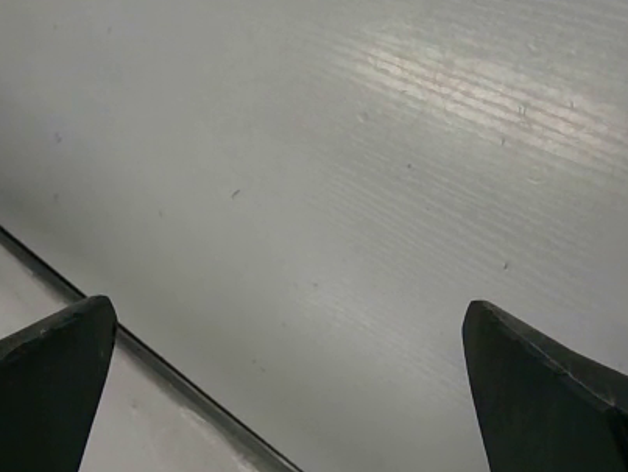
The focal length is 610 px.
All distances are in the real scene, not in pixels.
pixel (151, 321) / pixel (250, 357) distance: 7.6 cm
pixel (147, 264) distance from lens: 36.1 cm
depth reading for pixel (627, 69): 21.9 cm
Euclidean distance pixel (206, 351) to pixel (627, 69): 24.1 cm
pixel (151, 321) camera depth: 36.0 cm
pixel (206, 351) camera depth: 33.5 cm
